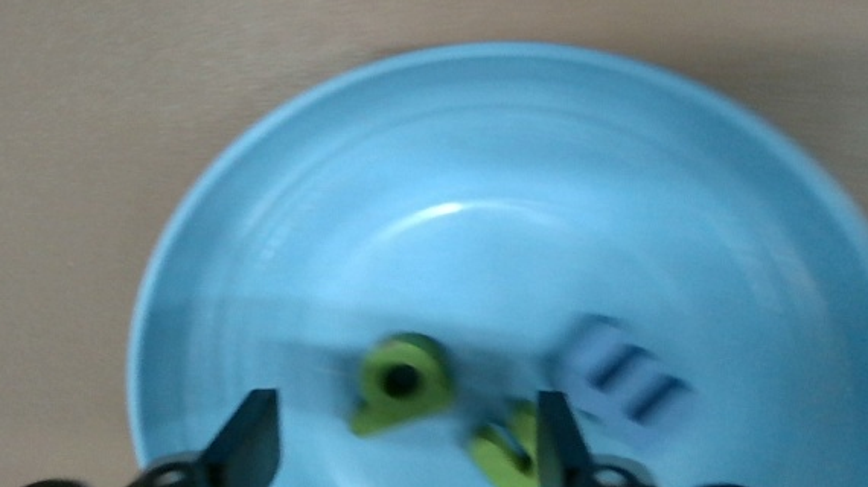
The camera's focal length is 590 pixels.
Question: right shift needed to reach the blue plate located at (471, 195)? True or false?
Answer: True

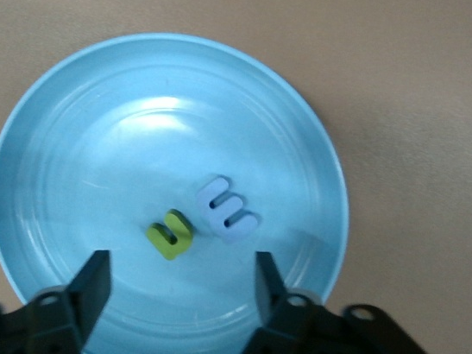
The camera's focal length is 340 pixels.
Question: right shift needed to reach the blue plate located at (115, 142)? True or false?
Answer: False

